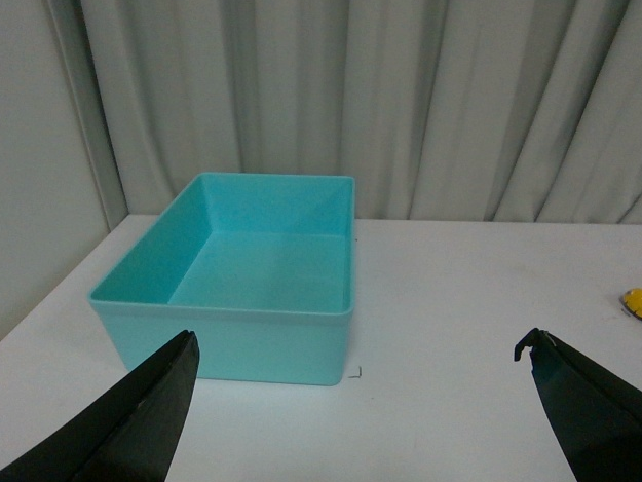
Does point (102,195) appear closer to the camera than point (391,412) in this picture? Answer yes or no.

No

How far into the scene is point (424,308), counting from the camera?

~512 mm

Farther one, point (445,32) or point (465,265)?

Point (465,265)

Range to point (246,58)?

~575 mm

